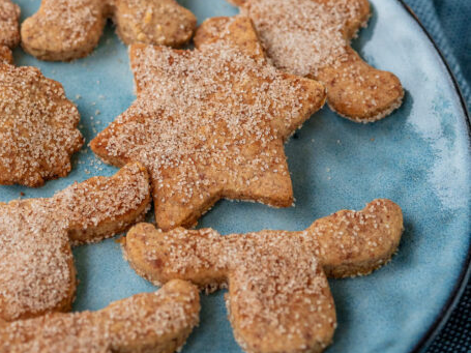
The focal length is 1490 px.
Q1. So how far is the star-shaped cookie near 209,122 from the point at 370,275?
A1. 6.1cm

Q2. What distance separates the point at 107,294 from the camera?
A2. 40.2cm

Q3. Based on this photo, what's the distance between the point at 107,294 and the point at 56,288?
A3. 1.6cm

